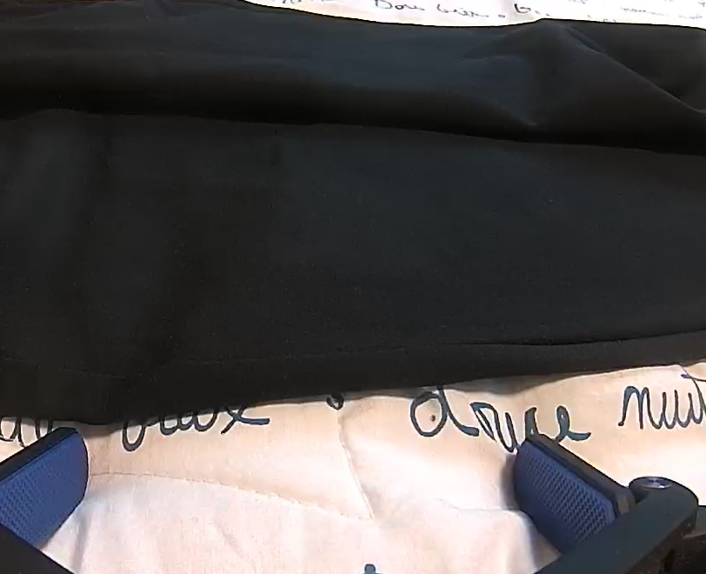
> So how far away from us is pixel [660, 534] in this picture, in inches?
3.0in.
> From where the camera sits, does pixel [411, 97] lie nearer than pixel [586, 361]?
No
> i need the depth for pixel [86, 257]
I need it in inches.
Pixel [86, 257] sits about 5.5in away.
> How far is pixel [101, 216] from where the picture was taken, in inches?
It's about 5.9in away.
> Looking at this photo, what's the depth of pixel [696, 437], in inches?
Estimated at 5.1in.
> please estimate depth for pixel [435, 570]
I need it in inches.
Depth: 3.7in.
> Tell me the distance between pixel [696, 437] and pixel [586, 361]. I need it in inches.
The distance is about 1.3in.
